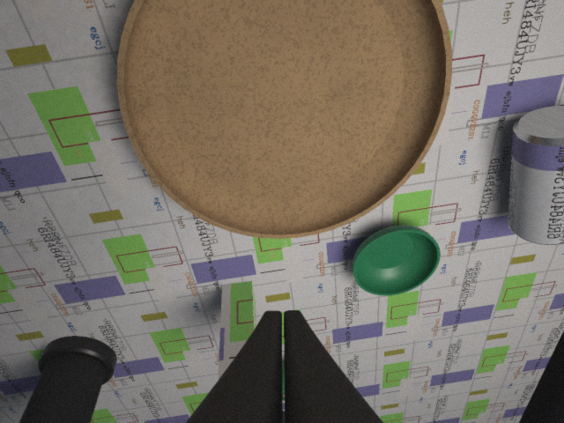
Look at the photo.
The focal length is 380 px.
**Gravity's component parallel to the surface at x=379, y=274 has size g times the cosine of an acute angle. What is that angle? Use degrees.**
59

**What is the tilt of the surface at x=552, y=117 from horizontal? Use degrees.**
90

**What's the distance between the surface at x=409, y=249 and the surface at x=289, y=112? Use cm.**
22.0

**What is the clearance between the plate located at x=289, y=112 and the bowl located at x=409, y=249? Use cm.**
3.7

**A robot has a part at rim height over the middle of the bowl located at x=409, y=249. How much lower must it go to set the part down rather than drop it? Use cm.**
2.3

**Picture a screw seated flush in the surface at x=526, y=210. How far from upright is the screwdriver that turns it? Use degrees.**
65

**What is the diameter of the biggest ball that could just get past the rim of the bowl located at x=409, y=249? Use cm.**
9.1

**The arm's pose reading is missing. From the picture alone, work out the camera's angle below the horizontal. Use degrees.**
55

